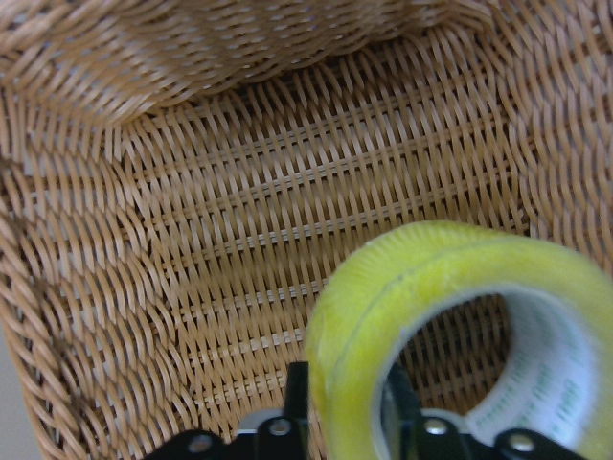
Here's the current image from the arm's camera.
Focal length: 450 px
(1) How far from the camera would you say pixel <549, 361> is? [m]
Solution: Close to 0.195 meters.
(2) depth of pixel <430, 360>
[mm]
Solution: Close to 230 millimeters.
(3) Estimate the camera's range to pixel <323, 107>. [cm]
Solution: Looks like 21.4 centimeters.
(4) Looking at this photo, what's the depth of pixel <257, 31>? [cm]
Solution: 17.9 centimeters from the camera.
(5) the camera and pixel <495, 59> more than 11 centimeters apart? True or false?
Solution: True
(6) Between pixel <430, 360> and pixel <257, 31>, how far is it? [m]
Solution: 0.176 meters
